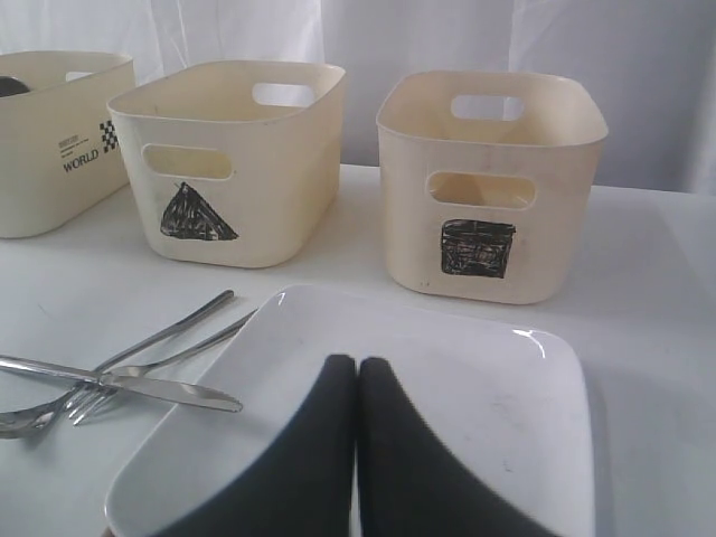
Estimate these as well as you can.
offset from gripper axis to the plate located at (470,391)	right by 3.1 inches, down by 5.7 inches
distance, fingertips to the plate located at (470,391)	10.3 inches
